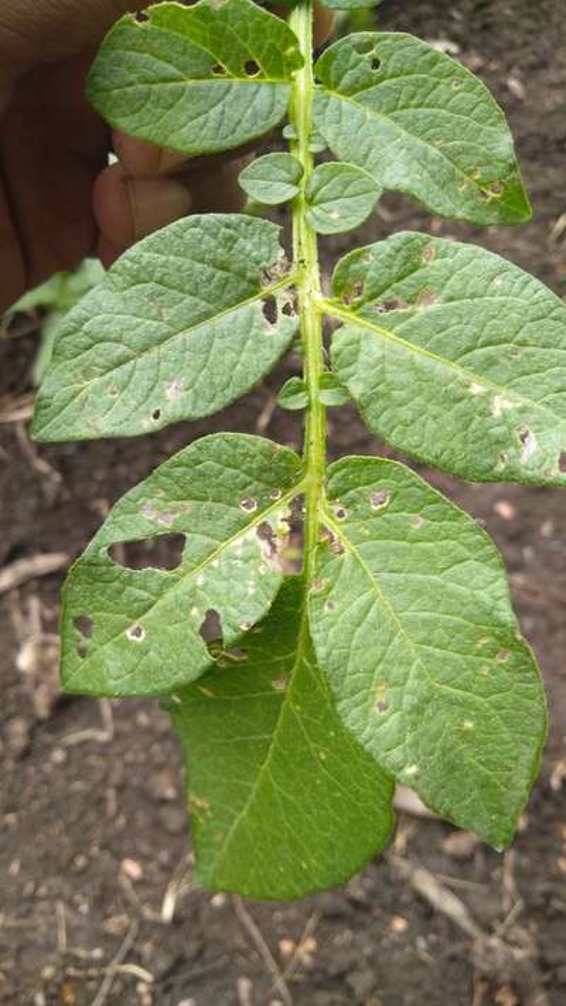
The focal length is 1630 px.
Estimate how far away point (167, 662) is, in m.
0.269
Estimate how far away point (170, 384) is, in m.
0.274
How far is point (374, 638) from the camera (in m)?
0.269
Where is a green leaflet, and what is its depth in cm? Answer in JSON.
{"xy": [426, 647], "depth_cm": 26.7}
